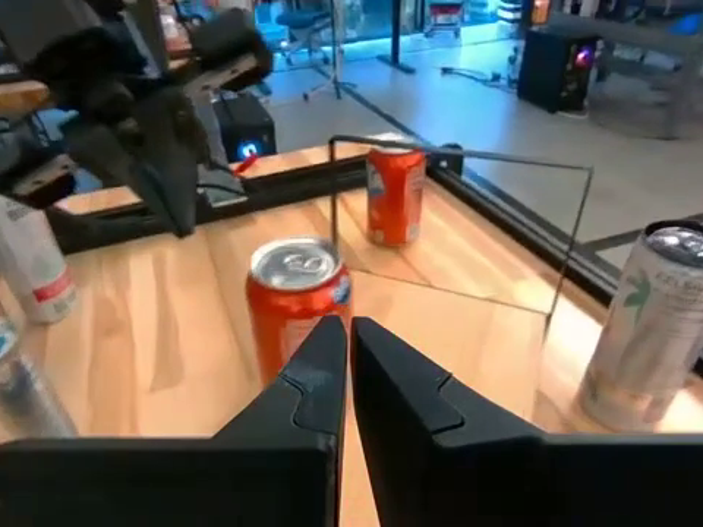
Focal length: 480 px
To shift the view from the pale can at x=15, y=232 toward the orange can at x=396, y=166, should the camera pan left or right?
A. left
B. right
B
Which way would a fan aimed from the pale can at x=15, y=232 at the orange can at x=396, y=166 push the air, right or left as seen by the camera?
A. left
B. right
B
